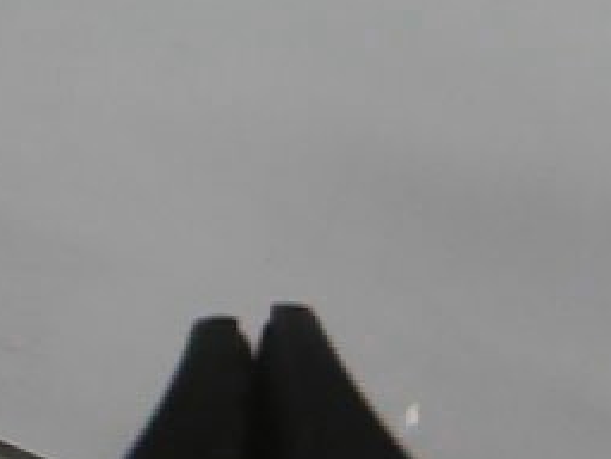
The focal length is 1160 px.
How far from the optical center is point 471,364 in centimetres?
29.8

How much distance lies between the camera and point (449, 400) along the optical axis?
0.299m

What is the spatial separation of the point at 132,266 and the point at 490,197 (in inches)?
3.77

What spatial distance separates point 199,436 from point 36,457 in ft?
0.769

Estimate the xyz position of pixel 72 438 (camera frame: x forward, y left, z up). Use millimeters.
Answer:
(311, 61, -54)

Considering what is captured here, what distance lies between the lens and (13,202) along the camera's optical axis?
0.320 m

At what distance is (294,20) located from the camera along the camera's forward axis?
312mm

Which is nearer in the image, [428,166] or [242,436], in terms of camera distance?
[242,436]

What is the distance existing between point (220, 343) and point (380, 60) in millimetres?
210

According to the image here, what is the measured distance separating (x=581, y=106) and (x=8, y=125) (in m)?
0.155

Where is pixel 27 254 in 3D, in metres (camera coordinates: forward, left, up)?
(0.318, 0.075, -0.007)

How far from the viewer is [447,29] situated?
12.01 inches

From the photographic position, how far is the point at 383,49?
1.008 feet

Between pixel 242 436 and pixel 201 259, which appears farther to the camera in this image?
pixel 201 259

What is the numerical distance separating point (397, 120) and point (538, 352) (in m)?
0.067

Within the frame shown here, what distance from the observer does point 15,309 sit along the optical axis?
12.48 inches

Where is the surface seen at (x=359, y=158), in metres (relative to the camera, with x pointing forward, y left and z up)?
(0.306, -0.014, 0.018)

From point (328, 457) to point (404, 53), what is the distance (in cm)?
22.9

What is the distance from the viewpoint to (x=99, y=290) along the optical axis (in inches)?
12.37

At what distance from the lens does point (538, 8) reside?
30.2 cm
